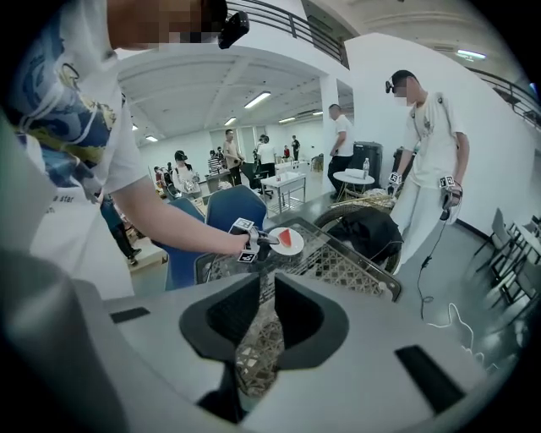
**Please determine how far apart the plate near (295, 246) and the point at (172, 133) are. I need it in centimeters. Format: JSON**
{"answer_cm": 658.3}

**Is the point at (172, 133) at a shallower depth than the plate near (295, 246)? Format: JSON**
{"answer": false}

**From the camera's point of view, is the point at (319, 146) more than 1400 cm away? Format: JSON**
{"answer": false}

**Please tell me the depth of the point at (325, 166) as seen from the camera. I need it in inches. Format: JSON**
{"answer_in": 95.7}

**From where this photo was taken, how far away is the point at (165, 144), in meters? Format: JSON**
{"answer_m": 4.169}

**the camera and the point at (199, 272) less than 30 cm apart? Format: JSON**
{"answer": false}

